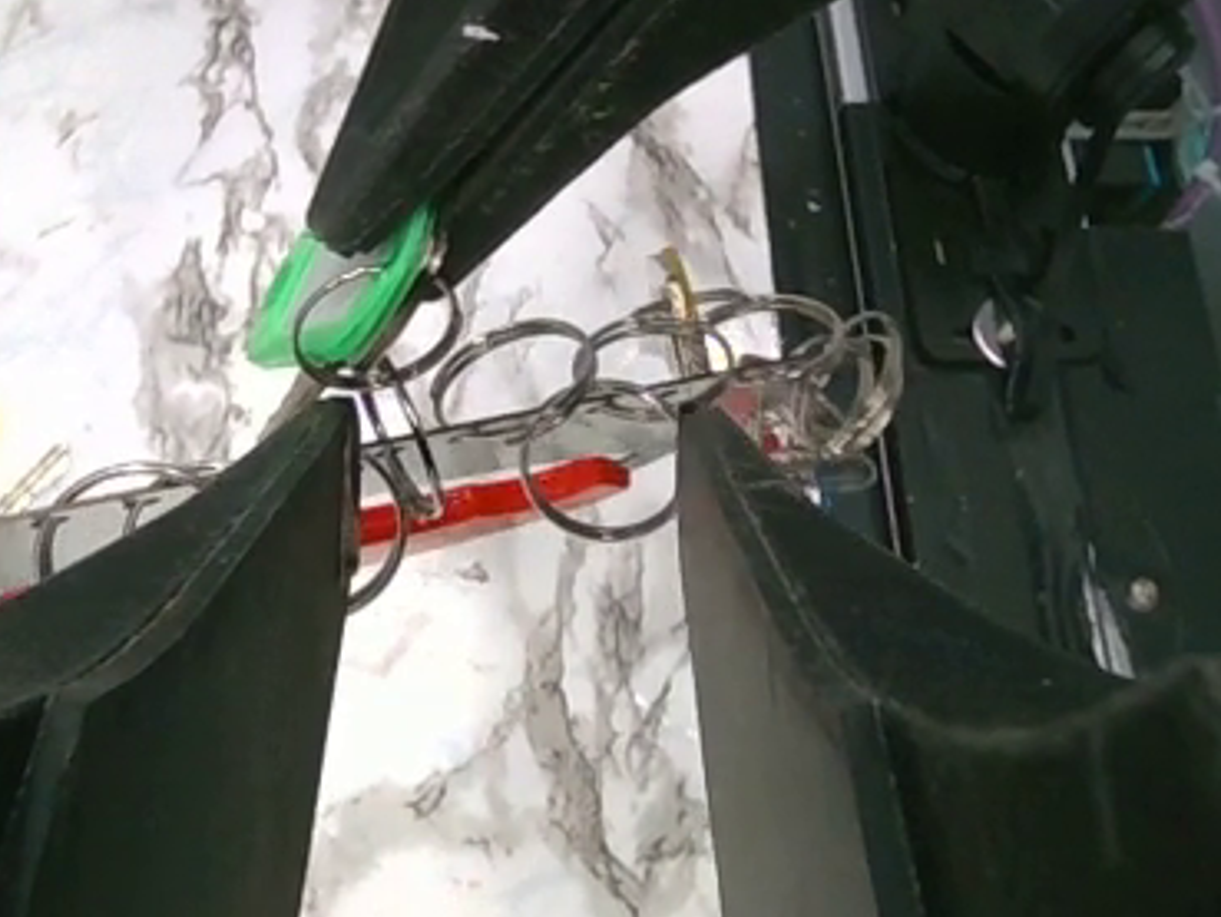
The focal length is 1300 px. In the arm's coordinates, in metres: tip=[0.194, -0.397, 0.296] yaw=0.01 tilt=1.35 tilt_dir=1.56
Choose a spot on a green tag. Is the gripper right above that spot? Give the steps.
Green tag: pixel (342, 329)
Going straight down, the gripper lands at: (487, 751)
Offset right in the picture ≈ -0.018 m
Offset up in the picture ≈ 0.003 m
Picture right, in the arm's axes = (cos(yaw), sin(yaw)) = (cos(0.01), sin(0.01)) = (1.000, 0.010)
Picture up, in the arm's axes = (-sin(yaw), cos(yaw)) = (-0.010, 1.000)
Move = offset right · picture right + offset up · picture up = -0.018 · (1.000, 0.010) + 0.003 · (-0.010, 1.000) = (-0.018, 0.003) m
Target = tip + move = (0.194, -0.397) + (-0.018, 0.003) = (0.176, -0.394) m
Length of the move = √((-0.018)² + 0.003²) = 0.018 m
Lined up (within 0.02 m)? 0.018 < 0.02, so yes
